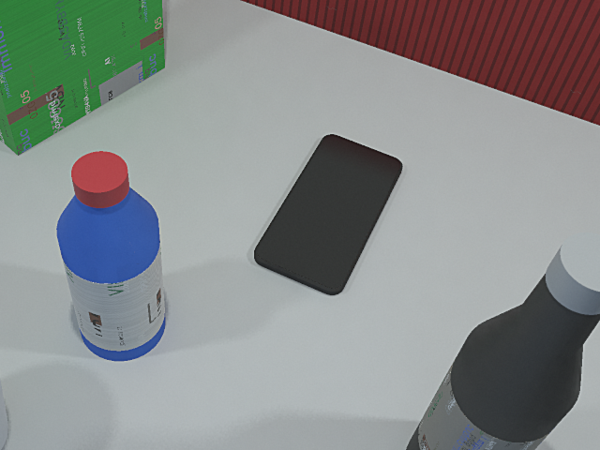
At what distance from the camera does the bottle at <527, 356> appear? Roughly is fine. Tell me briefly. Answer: Looks like 35 centimeters.
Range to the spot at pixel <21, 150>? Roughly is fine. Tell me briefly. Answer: Depth: 62 centimeters.
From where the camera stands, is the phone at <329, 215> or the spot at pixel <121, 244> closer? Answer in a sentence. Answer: It looks like the spot at pixel <121, 244> is nearer.
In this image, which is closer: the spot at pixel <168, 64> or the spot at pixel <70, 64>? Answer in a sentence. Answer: The spot at pixel <70, 64> is in front.
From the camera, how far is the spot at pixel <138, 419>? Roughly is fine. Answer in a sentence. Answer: It's roughly 49 centimeters from the lens.
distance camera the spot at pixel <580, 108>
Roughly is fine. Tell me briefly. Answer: Approximately 98 centimeters.
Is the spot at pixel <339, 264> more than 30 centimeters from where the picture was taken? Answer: Yep
